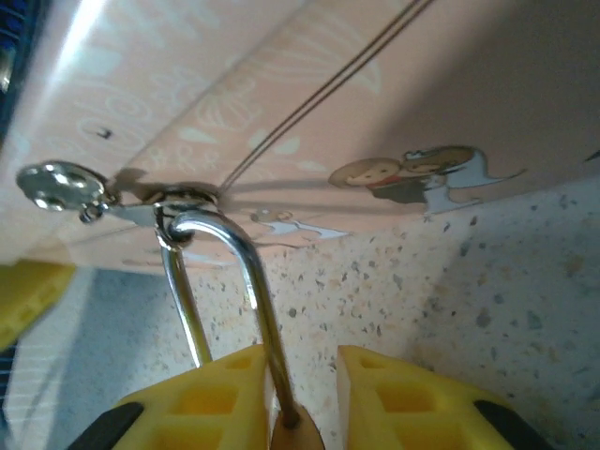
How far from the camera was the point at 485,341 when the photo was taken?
0.263 ft

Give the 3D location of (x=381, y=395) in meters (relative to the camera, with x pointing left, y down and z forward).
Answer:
(-0.015, 0.032, 0.071)

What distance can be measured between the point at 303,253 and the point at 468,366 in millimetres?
63

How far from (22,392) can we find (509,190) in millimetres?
562

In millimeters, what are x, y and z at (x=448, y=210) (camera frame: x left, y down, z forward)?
(-37, -5, 92)

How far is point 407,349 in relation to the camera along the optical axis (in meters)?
0.093

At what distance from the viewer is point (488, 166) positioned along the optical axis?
71 millimetres

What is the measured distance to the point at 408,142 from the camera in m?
0.064

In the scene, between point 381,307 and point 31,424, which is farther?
point 31,424

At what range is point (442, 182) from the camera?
3.07 inches

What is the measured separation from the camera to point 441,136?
0.203 feet

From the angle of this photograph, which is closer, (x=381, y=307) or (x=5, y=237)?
(x=381, y=307)

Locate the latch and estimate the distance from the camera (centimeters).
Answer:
(178,204), 8.4 centimeters

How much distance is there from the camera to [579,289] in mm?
70

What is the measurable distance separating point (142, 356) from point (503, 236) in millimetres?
198

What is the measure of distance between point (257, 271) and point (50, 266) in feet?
0.462

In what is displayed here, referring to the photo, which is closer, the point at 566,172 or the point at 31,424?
the point at 566,172

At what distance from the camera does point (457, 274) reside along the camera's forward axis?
88 millimetres

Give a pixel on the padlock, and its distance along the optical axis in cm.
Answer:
(258, 300), 7.7 cm
